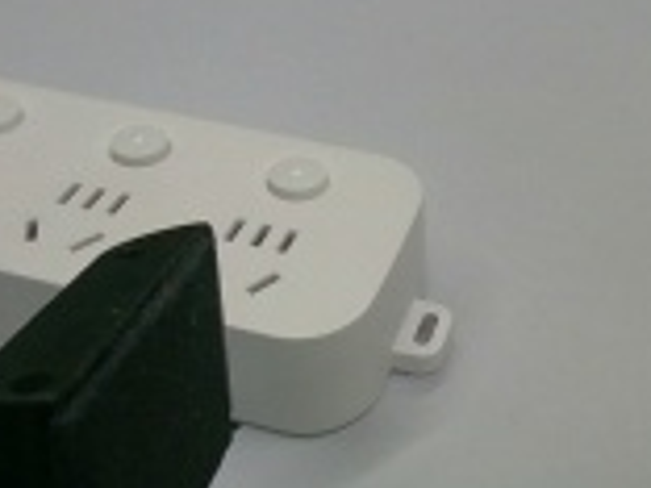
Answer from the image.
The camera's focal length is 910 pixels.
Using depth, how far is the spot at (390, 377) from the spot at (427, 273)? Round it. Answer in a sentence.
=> My estimate is 4 centimeters.
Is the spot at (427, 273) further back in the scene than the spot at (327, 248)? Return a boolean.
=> True
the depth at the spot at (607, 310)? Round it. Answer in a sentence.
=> The depth is 23 centimeters.
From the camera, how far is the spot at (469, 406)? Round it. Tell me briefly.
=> Looks like 21 centimeters.
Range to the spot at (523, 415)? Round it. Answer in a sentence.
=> I'd say 21 centimeters.
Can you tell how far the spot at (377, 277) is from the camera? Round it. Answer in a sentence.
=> The spot at (377, 277) sits about 20 centimeters away.
